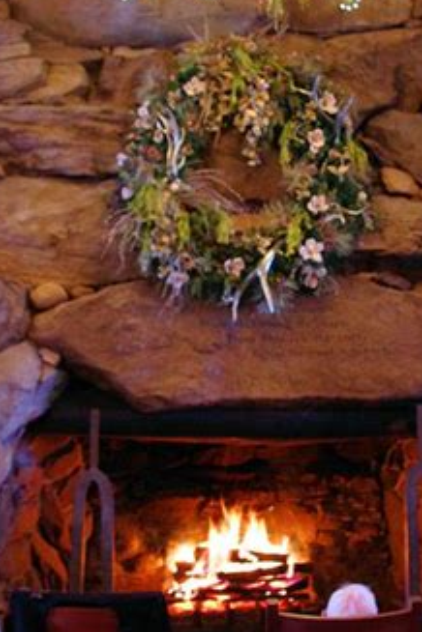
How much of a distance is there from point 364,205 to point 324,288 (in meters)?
0.38

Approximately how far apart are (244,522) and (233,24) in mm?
2460

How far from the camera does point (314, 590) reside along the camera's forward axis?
4.98 metres

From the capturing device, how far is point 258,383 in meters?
4.00

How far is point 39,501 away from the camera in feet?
14.9

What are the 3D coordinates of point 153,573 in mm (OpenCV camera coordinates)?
(-285, 1291, 4994)

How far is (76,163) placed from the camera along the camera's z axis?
164 inches

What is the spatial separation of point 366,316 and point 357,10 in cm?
137

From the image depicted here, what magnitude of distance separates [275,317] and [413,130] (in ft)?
3.47

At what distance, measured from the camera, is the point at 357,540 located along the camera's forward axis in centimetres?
507

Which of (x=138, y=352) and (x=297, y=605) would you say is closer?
(x=138, y=352)

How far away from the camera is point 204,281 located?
3.93 meters

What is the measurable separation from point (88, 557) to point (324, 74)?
8.29 feet

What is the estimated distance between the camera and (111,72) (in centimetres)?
432

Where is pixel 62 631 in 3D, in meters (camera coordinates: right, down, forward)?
(-0.36, 0.76, 2.41)

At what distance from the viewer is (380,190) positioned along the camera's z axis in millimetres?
4293

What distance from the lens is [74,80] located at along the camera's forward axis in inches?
168

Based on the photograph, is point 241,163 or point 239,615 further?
point 239,615

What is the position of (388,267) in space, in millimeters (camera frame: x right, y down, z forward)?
(760, -207, 4236)

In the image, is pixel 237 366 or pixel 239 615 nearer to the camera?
pixel 237 366

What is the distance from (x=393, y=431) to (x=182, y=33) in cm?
194
